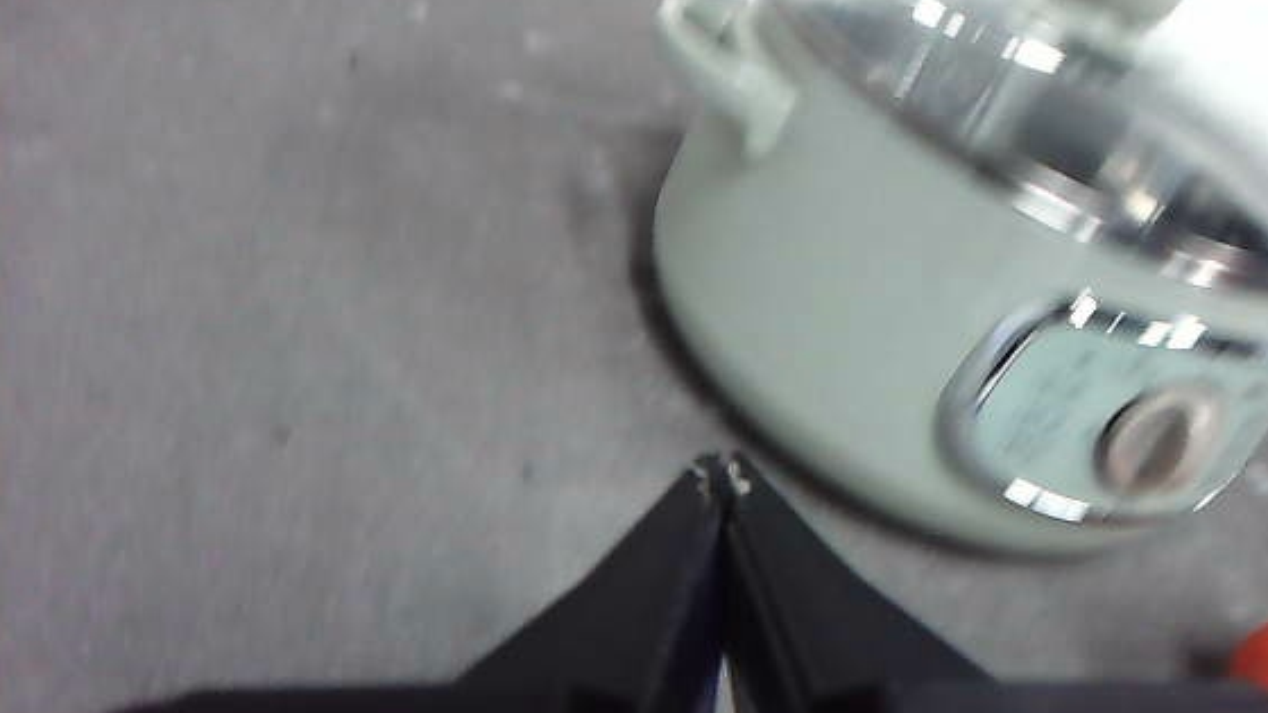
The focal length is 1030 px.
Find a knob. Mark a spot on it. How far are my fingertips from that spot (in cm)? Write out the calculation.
Where the fingertips would meet: at (720, 487), depth ≈ 13.3 cm
Knob: at (1160, 442), depth ≈ 31.1 cm
Forward = object depth − fingertip depth = 31.1 − 13.3 = 17.8 cm
Right of the fingertips ≈ 13.2 cm
Down from the fingertips ≈ 2.2 cm
Total distance = √(forward² + right² + down²) = √(17.8² + 13.2² + 2.2²) = 22.3 cm
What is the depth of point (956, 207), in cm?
29.7
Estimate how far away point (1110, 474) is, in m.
0.317
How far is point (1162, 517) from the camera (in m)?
0.340
